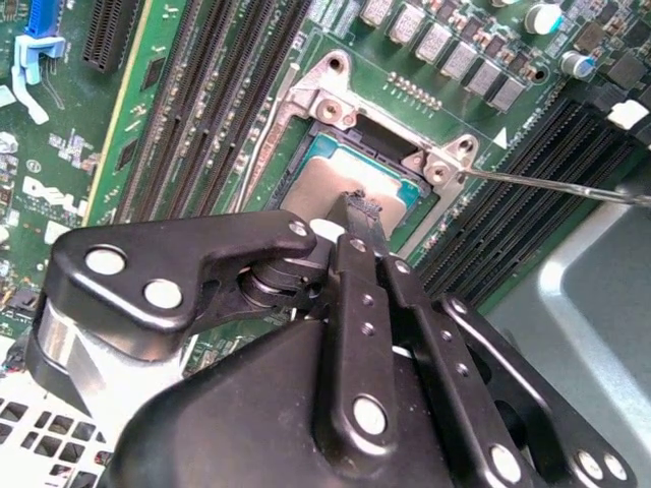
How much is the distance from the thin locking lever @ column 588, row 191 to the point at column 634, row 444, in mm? 79
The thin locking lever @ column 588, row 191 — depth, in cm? 10.2
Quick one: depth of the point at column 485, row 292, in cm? 18.2
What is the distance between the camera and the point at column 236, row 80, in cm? 13.4
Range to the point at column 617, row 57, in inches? 5.1
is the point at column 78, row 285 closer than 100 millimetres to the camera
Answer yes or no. Yes
